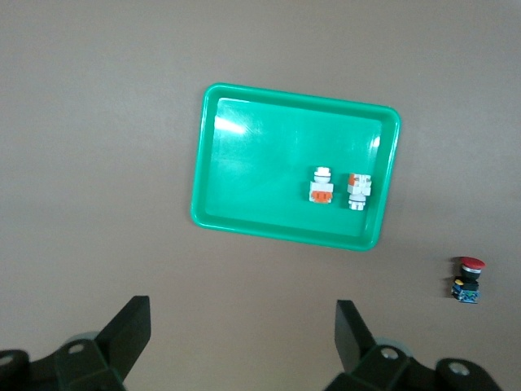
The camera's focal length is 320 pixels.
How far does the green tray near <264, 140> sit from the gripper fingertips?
433mm
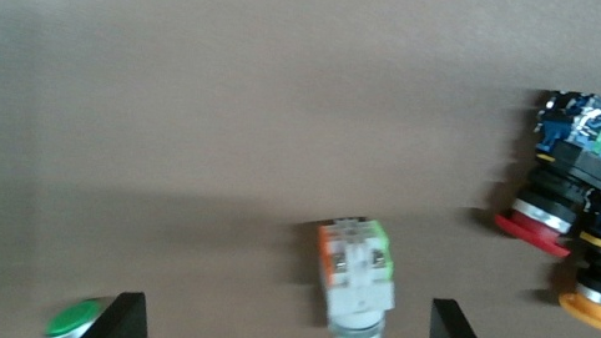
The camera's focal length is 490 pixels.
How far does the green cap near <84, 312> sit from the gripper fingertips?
130mm
